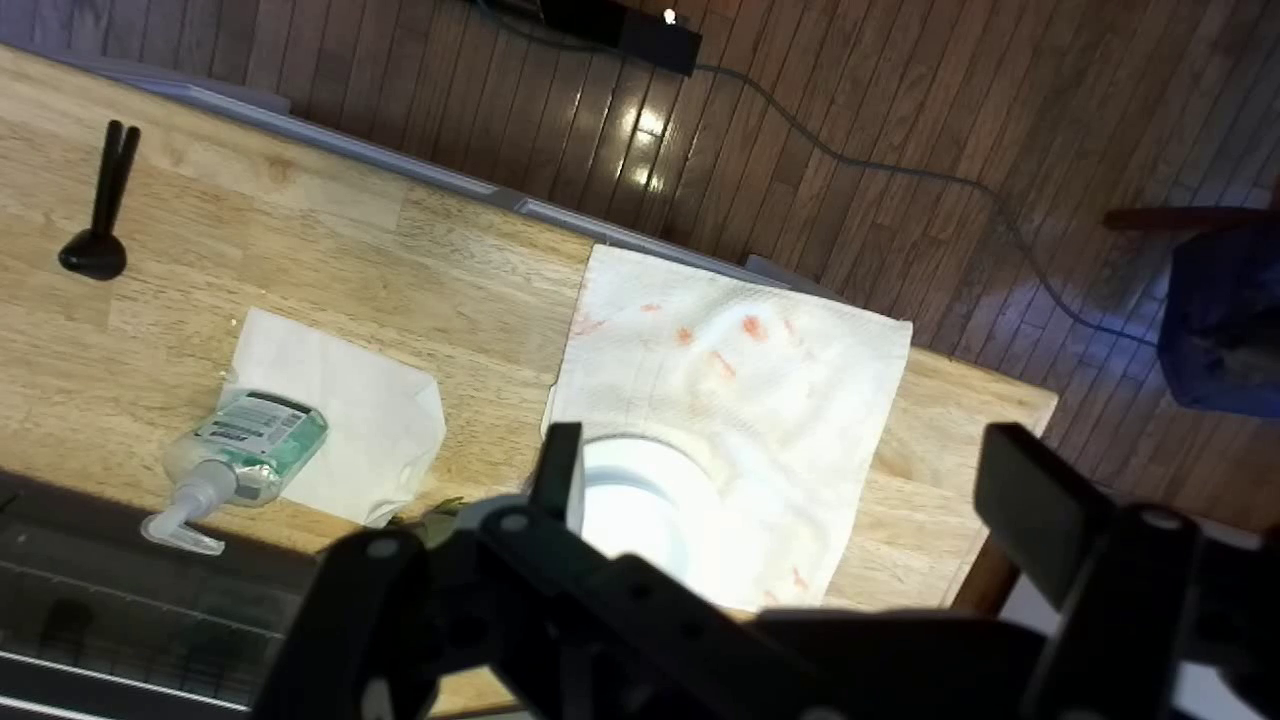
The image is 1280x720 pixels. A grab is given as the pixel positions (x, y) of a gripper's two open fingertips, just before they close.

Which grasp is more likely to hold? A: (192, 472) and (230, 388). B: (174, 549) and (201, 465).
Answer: B

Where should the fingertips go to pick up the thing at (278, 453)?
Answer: [[158, 487], [252, 539]]

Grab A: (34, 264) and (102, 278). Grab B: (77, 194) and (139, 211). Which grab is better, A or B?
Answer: B

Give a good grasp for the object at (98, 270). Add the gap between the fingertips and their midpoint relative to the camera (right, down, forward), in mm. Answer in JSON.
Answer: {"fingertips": [[71, 204], [139, 217]], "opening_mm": 46, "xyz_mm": [-383, -109, 521]}

